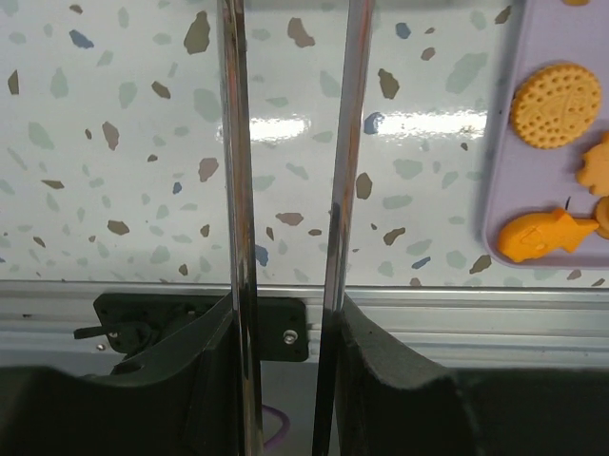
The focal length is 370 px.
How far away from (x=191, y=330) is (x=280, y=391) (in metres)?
0.326

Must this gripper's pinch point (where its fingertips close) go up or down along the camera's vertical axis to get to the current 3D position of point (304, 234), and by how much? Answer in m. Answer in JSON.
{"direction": "up", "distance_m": 0.022}

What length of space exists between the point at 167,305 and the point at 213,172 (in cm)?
13.7

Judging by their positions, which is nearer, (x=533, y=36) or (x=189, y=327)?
(x=189, y=327)

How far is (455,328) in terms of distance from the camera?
1.053 ft

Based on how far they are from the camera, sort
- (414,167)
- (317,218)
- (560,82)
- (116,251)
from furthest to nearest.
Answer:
(116,251) > (317,218) > (414,167) > (560,82)

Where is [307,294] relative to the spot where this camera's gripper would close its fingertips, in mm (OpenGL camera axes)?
(6, -30, -175)

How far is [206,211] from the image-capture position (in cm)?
29.4

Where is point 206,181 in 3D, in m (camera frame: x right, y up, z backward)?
(-0.078, 0.037, -0.281)

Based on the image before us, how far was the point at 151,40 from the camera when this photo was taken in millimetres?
236

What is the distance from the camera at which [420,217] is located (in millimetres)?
276

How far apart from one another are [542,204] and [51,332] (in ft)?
1.527

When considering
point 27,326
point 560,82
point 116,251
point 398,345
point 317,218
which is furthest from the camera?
point 27,326

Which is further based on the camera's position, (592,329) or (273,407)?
(273,407)

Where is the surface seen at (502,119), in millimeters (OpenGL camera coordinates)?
(118, 69, -225)

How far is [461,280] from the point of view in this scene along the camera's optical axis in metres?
0.299

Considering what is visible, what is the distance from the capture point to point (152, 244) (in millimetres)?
316

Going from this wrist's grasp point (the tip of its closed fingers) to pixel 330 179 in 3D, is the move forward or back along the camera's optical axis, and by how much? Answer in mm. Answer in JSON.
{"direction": "forward", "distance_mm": 121}

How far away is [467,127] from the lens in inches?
9.49

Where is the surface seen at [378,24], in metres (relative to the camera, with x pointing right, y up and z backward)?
(0.040, 0.123, -0.218)

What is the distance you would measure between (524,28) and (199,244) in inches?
10.60

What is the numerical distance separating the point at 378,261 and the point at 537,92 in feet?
0.513

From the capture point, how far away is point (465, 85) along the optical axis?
0.750 feet

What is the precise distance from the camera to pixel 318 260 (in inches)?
12.02

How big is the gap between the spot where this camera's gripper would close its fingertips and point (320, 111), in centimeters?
14.4

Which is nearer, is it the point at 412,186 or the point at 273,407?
the point at 412,186

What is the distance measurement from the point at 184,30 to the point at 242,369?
0.212 metres
